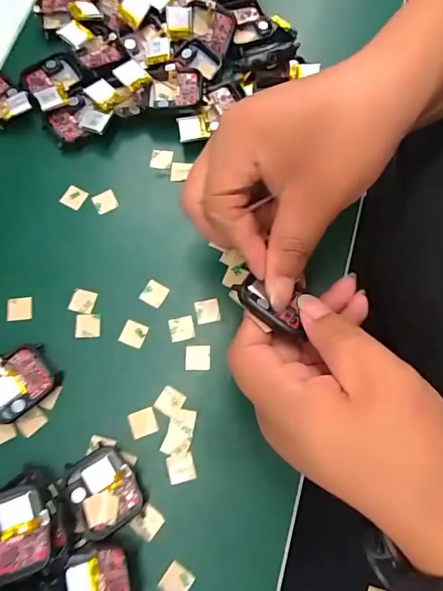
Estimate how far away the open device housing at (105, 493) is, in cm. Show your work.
Edge pixels: (71, 512), (135, 470)
Actual size ≈ 4.4 cm
Apparent size = √((135 − 71)² + (512 − 470)²) = 77 px
Focal length ≈ 420 px
Depth = focal length × actual size ÷ apparent size = 420 × 4.4 ÷ 77 = 24.0 cm
